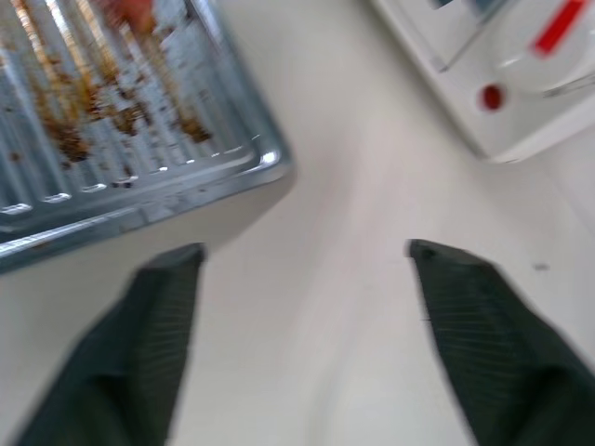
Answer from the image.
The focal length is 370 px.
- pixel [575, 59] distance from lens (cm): 14.1
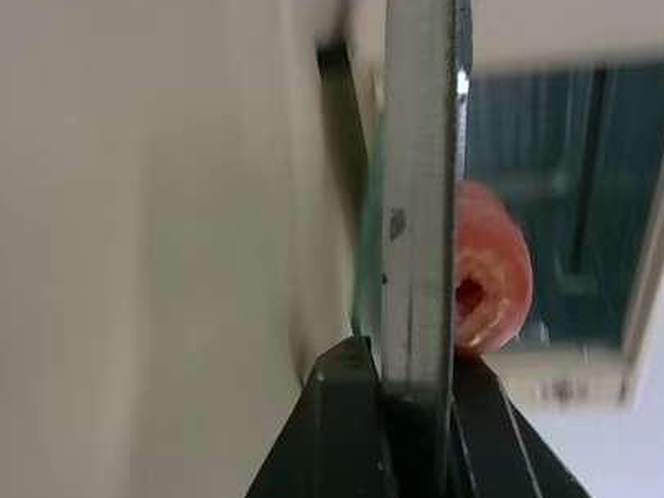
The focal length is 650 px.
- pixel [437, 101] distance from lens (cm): 6.5
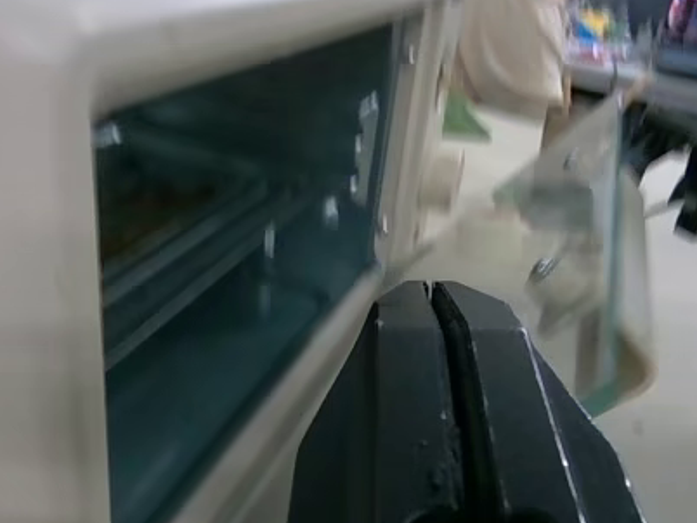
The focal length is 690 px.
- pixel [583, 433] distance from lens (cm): 6.5
